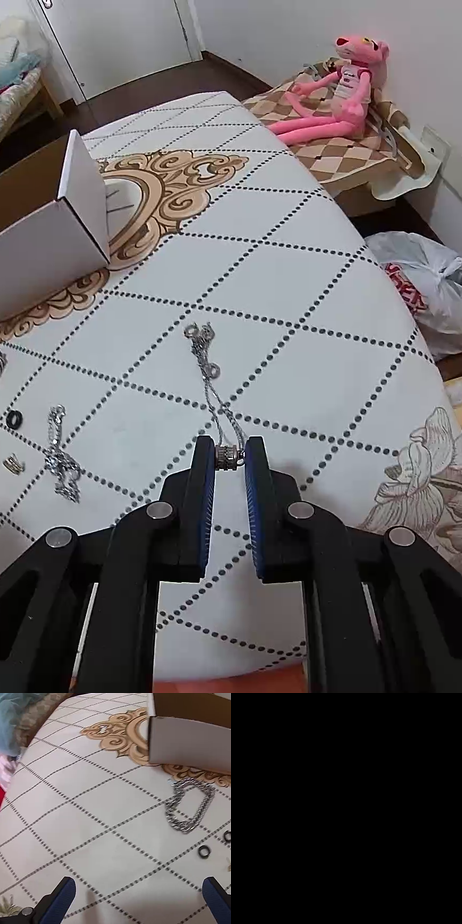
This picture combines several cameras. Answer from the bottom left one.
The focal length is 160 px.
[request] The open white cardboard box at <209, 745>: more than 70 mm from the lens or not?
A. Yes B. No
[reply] A.
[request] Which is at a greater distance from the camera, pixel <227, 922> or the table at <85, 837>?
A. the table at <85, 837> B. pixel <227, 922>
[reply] A.
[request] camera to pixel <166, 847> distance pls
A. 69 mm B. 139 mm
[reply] B.
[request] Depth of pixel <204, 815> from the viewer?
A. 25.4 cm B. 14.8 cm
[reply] B.
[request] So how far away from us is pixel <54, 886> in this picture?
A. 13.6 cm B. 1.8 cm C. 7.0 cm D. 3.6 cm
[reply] A.
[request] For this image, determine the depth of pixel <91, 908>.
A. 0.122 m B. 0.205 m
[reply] A.
